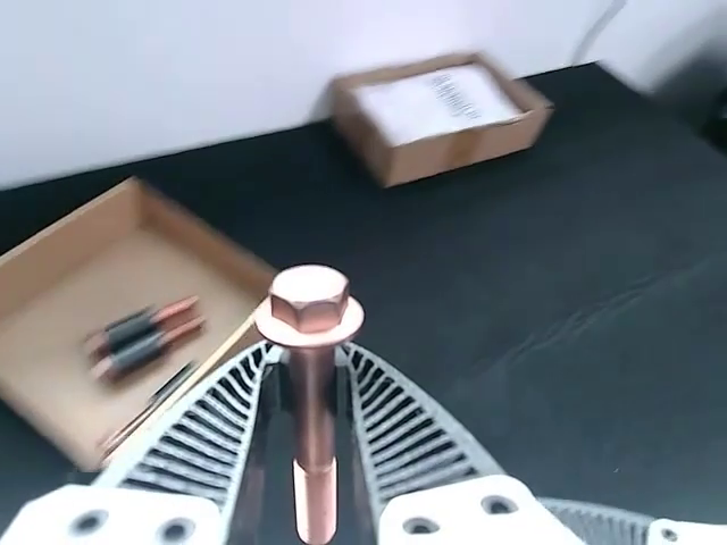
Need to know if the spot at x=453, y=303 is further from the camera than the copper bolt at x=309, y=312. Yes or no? yes
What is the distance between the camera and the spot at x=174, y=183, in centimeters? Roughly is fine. roughly 55 centimeters
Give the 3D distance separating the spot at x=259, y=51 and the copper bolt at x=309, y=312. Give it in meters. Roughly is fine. roughly 0.50 meters
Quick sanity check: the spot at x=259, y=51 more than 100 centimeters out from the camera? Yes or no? no
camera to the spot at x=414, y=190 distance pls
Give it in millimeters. roughly 602 millimeters
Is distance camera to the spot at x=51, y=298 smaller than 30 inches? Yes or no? yes
